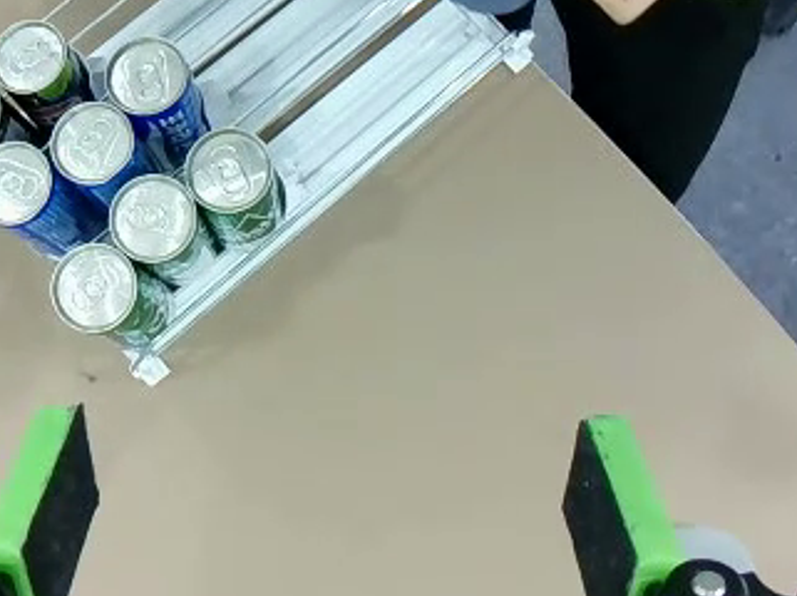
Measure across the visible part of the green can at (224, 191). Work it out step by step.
Actual size ≈ 4.9 cm
Edges: (198, 204), (274, 167)
Size in the image = √((274 − 198)² + (204 − 167)²) = 85 px
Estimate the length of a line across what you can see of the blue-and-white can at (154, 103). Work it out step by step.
Actual size ≈ 4.5 cm
Edges: (133, 121), (190, 74)
Size in the image = √((190 − 133)² + (121 − 74)²) = 74 px
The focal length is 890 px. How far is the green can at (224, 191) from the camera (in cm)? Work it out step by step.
Depth = focal length × actual size ÷ size in the image = 890 × 4.9 ÷ 85 = 51.3 cm
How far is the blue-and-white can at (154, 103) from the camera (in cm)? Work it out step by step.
Depth = focal length × actual size ÷ size in the image = 890 × 4.5 ÷ 74 = 54.1 cm
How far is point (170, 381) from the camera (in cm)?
62.8
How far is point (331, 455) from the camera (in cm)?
61.4
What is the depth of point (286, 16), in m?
0.685
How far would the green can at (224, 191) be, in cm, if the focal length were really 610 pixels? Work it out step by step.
Depth = focal length × actual size ÷ size in the image = 610 × 4.9 ÷ 85 = 35.2 cm
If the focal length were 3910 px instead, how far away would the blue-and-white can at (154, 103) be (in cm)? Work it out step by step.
Depth = focal length × actual size ÷ size in the image = 3910 × 4.5 ÷ 74 = 237.8 cm
